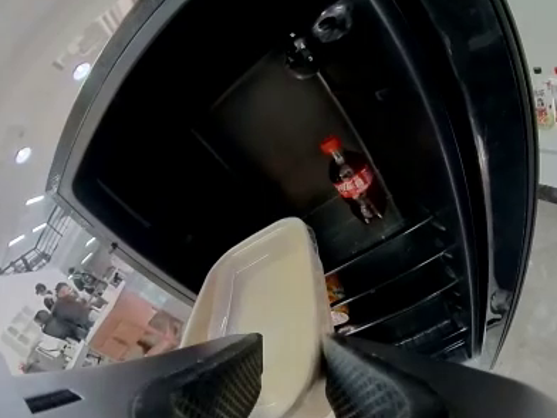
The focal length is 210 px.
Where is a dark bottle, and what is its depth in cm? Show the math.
Location: (351, 174)
Edge pixels: (336, 189), (370, 167)
Apparent size = √((370 − 336)² + (189 − 167)²) = 40 px
Physical size ≈ 6.3 cm
Distance from the camera = focal length × physical size / apparent size = 210 × 6.3 / 40 = 33.1 cm
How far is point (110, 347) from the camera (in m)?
1.65
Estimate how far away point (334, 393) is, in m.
0.09
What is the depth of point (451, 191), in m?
0.19
